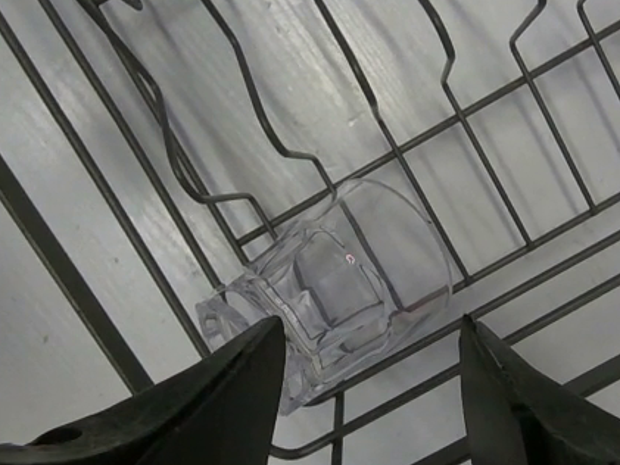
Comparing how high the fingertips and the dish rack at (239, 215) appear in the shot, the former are lower.
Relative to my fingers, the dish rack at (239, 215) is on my left.
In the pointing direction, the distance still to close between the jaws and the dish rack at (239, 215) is 10.1 cm.
